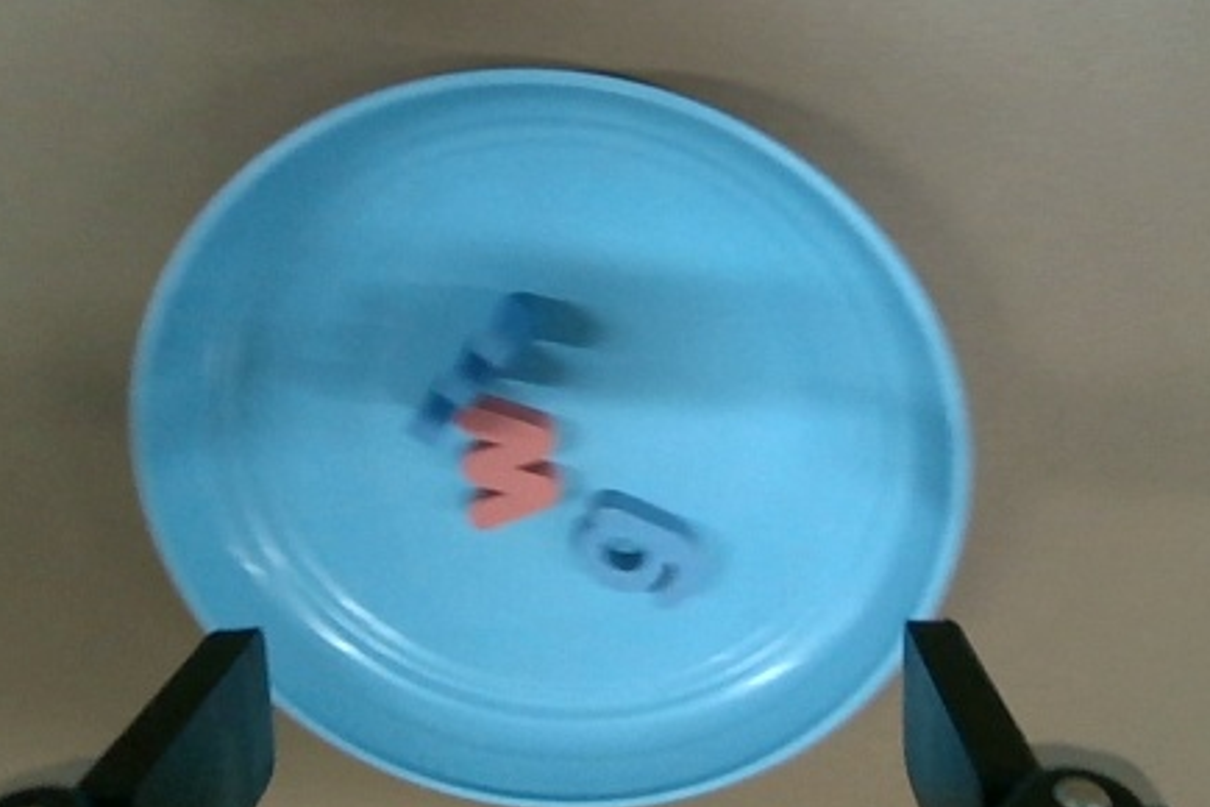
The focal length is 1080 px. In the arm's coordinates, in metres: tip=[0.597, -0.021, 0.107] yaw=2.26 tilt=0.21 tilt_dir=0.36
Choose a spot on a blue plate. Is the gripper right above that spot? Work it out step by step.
Blue plate: pixel (730, 388)
Going straight down, the gripper lands at: (640, 355)
Gap right in the picture ≈ 0.021 m
Gap up in the picture ≈ -0.009 m
Picture right, in the arm's axes = (cos(yaw), sin(yaw)) = (cos(2.26), sin(2.26)) = (-0.636, 0.772)
Picture up, in the arm's axes = (-sin(yaw), cos(yaw)) = (-0.772, -0.636)
Move = gap right * picture right + gap up * picture up = 0.021 * (-0.636, 0.772) + (-0.009) * (-0.772, -0.636) = (-0.006, 0.022) m
Target = tip + move = (0.597, -0.021) + (-0.006, 0.022) = (0.591, 0.001) m
Length of the move = sqrt((-0.006)^2 + 0.022^2) = 0.023 m
Lined up (within 0.02 m)? 0.023 >= 0.02, so no
